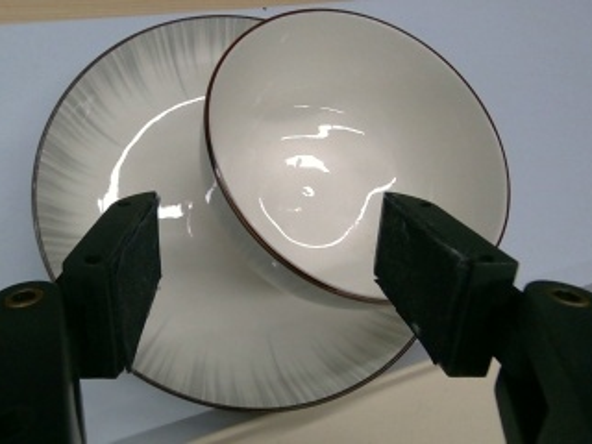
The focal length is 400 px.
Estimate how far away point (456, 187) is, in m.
0.157
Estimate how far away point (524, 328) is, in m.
0.068
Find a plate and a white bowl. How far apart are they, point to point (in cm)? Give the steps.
Plate: pixel (246, 346), depth ≈ 17.1 cm
White bowl: pixel (346, 117), depth ≈ 18.1 cm
Gap across the image ≈ 11.0 cm
Depth gap = 18.1 − 17.1 = 1.0 cm
Total distance = √(gap across the image² + depth gap²) = √(11.0² + 1.0²) = 11.0 cm
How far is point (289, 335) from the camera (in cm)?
17.6
